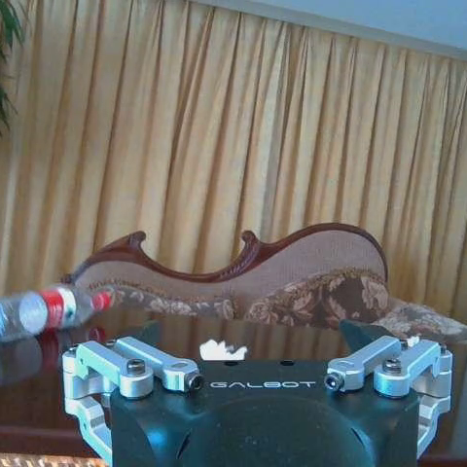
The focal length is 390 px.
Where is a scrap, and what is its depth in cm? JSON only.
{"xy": [223, 350], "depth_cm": 54.0}
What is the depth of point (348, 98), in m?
2.629
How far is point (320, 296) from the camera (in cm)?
178.4
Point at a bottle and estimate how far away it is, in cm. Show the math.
Position in the image: (41, 310)
Opposite edges: (44, 290), (53, 329)
Span in the image = sqrt((53 - 44)**2 + (329 - 290)**2) = 40 px
True span ~ 6.1 cm
Depth = focal length * true span / span in the image = 390 * 6.1 / 40 = 59.5 cm
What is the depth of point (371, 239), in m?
2.098
